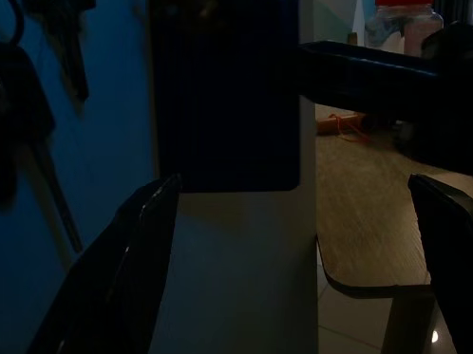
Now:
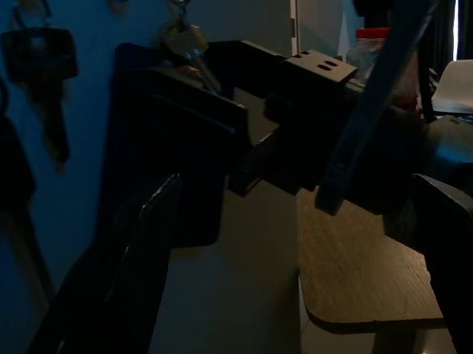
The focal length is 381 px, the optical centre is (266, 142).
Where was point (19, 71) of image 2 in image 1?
[34, 0]
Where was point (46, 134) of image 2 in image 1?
[63, 71]
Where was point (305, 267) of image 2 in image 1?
[323, 233]
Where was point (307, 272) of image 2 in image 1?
[325, 239]
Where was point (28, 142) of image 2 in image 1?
[45, 78]
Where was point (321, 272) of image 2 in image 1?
[340, 239]
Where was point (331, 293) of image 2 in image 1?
[351, 259]
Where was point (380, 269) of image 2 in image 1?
[400, 236]
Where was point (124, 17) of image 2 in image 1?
out of view
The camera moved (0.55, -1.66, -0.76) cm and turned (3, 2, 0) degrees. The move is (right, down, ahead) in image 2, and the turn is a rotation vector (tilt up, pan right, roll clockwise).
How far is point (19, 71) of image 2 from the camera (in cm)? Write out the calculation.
Same point in image 1: (34, 0)
Lens distortion: small
Without the rotation = (34, 0) rotated by (-3, -2, 0) degrees = (20, 19)
Shift in y = 19 − 71 = -52 px
Pixels from centre = 19 − 142 = -123 px
Depth = (focal length × move down − pixels from centre × move ahead) / shift = (381 × (-1.66) − (-123) × (-0.76)) / (-52) = (-632.46 − 93.48) / (-52) = -725.94 / (-52) = 14.0 cm
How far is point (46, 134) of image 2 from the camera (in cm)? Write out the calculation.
Same point in image 1: (63, 71)
Lens distortion: small
Without the rotation = (63, 71) rotated by (-3, -2, 0) degrees = (47, 90)
Shift in y = 90 − 134 = -44 px
Pixels from centre = 90 − 142 = -52 px
Depth = (focal length × move down − pixels from centre × move ahead) / shift = (381 × (-1.66) − (-52) × (-0.76)) / (-44) = (-632.46 − 39.52) / (-44) = -671.98 / (-44) = 15.3 cm
